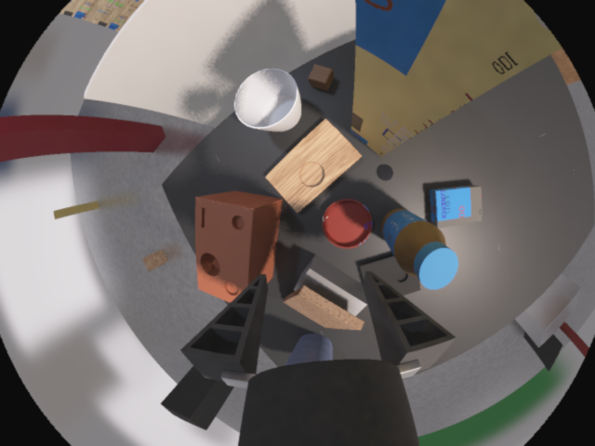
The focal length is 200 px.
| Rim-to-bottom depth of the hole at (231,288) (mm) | 3 |
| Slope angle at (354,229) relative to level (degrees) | 0 |
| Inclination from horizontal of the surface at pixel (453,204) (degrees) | 0 |
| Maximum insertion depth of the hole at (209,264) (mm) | 17 |
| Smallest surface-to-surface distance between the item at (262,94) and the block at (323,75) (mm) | 20 |
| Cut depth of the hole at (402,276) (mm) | 4 |
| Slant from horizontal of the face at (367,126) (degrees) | 90 |
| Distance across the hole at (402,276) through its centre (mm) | 15 |
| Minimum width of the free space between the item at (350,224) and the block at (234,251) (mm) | 52 |
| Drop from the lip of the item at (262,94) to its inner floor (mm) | 52 |
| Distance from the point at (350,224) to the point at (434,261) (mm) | 124 |
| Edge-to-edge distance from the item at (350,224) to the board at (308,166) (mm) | 18 |
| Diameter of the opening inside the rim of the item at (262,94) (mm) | 65 |
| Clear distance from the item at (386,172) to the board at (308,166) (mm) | 23 |
